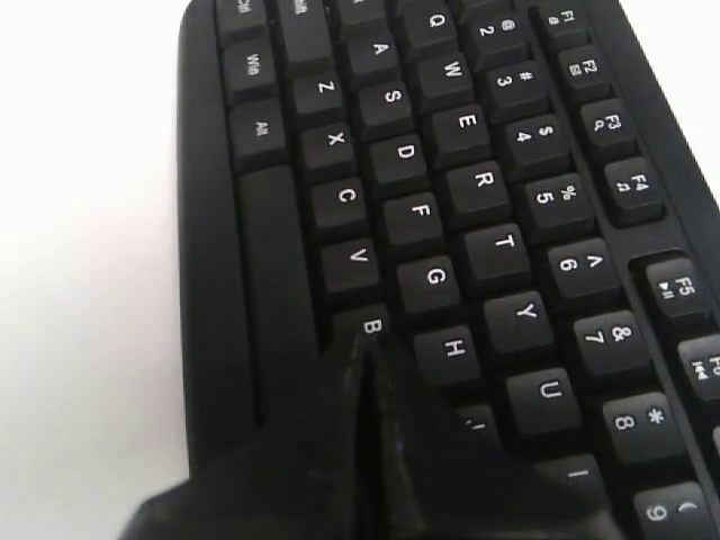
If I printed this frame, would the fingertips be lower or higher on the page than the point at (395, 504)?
The fingertips are higher in the frame.

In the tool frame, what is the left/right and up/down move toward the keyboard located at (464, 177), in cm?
Move 2.8 cm right and 3.9 cm up.

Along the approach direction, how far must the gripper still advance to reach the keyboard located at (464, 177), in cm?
4.7 cm ahead.

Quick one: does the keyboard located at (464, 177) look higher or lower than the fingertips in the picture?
The keyboard located at (464, 177) is higher in the picture.

